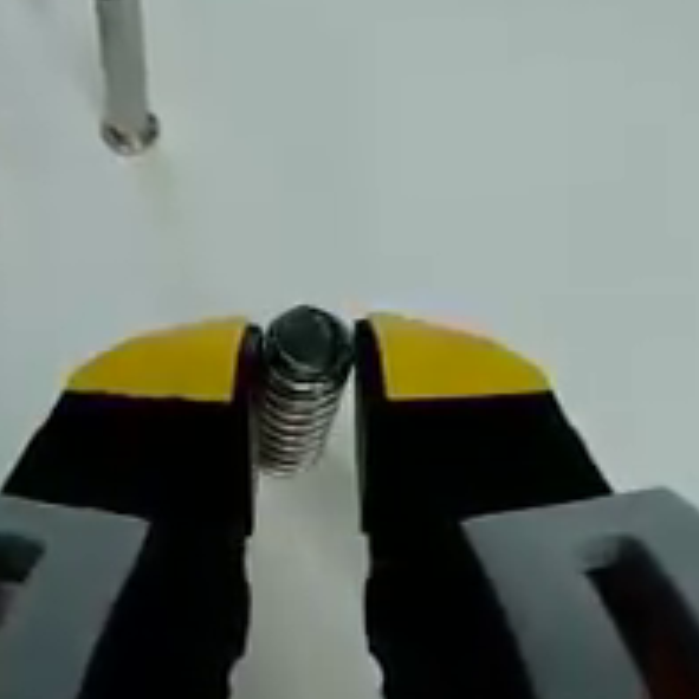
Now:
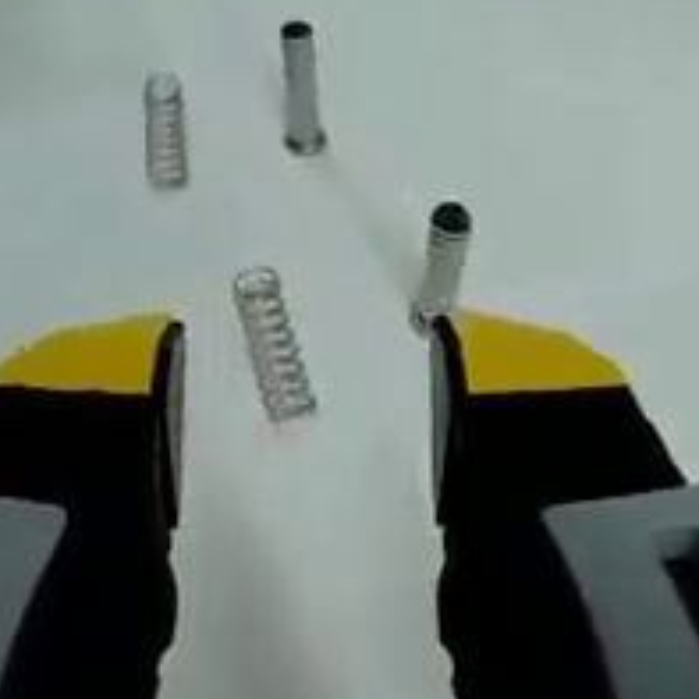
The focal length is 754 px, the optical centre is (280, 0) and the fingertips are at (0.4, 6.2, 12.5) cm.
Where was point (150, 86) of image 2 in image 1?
out of view
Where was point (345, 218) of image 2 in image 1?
[50, 44]
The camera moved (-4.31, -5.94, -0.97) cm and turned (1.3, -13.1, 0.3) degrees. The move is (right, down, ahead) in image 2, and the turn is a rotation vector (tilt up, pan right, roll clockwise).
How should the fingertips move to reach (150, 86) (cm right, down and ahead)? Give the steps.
In image 1: out of view, so can't triangulate
Depth by eye ≈ 31.7 cm
Right of the camera = (x − centre x) × depth ÷ focal length = (150 − 280) × 31.7 ÷ 754 = -5.5 cm
Down from the camera = (y − centre y) × depth ÷ focal length = (86 − 0) × 31.7 ÷ 754 = 3.6 cm
Offset = (right, down, depth) − fingertips = (-5.5, 3.6, 31.7) − (0.4, 6.2, 12.5) = (-5.9, -2.6, 19.2) cm
Between the fingers? no
